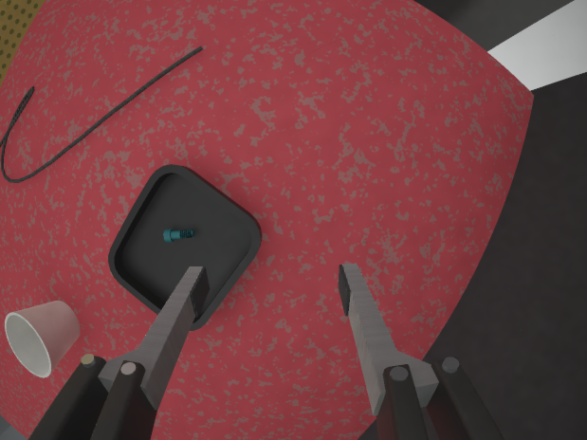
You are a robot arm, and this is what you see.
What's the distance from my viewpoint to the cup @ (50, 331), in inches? 8.5
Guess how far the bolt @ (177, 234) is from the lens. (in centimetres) 25.4
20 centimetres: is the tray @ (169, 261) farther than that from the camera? Yep
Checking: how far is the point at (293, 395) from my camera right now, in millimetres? 294
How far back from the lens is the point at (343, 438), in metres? 0.307
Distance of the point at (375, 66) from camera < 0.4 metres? Yep
